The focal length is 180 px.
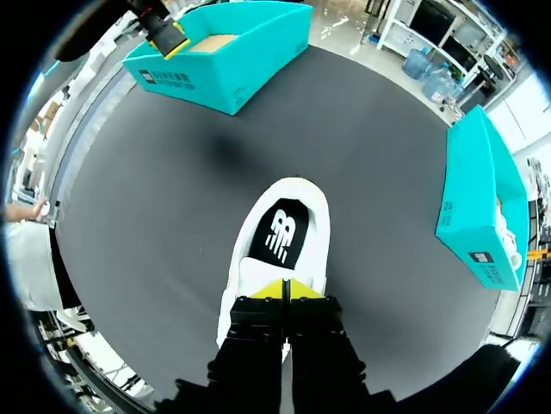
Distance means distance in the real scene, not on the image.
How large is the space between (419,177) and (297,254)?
0.893 feet

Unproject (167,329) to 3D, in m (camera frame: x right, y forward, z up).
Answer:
(-0.213, 0.218, -0.207)

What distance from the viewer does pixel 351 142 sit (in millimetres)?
277

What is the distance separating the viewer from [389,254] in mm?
250

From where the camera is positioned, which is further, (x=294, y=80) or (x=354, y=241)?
(x=294, y=80)

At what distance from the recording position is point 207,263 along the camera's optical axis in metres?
0.242

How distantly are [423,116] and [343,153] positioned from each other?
27.1cm

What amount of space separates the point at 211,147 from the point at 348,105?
0.863 ft

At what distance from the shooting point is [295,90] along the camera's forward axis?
0.293 meters

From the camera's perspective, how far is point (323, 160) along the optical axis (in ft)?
0.885

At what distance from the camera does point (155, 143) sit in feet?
0.896

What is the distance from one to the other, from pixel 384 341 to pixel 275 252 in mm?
260

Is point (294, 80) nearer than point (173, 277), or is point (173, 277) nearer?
point (173, 277)

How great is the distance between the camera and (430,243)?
253mm

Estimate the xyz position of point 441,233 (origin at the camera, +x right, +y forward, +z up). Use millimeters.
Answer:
(280, 241, -38)

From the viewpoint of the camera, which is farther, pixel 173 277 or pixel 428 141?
pixel 428 141

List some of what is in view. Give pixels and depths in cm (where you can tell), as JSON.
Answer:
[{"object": "white tongue", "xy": [259, 274], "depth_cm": 14.3}, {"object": "black insole", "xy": [280, 231], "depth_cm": 20.9}, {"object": "shoe", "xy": [301, 203]}]

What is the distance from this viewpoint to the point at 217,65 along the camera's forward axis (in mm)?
164
